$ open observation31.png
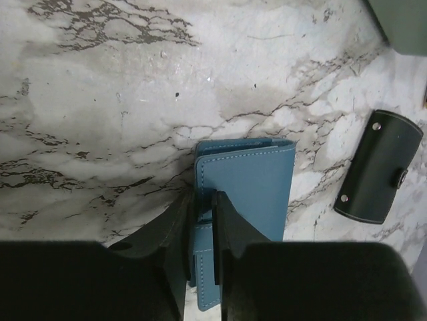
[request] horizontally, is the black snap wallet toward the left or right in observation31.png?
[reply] right
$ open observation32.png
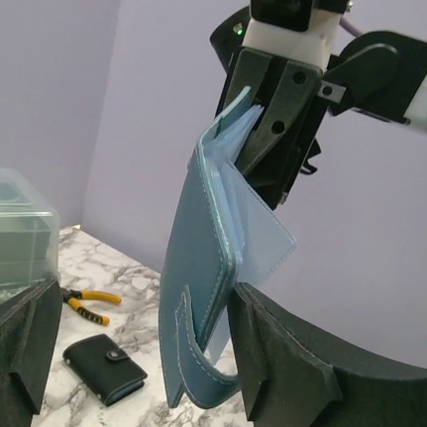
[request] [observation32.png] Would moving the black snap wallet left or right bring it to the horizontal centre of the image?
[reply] right
